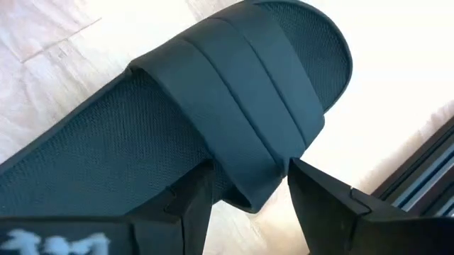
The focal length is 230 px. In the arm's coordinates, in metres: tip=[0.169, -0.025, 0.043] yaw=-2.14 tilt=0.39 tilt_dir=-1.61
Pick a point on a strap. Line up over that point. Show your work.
Strap: pixel (225, 69)
Spot straight below the gripper: (248, 166)
Offset right in the image ≈ -0.010 m
Offset up in the image ≈ 0.045 m
Image right, in the arm's axes = (cos(yaw), sin(yaw)) = (cos(-2.14), sin(-2.14)) = (-0.539, -0.842)
Image up, in the arm's axes = (-sin(yaw), cos(yaw)) = (0.842, -0.539)
Move = offset right × image right + offset up × image up = -0.010 × (-0.539, -0.842) + 0.045 × (0.842, -0.539) = (0.043, -0.016) m
Target = tip + move = (0.169, -0.025) + (0.043, -0.016) = (0.212, -0.041) m
Distance to move = √(0.043² + (-0.016)²) = 0.046 m
Lined up before moving (within 0.02 m)? 0.046 ≥ 0.02, so no
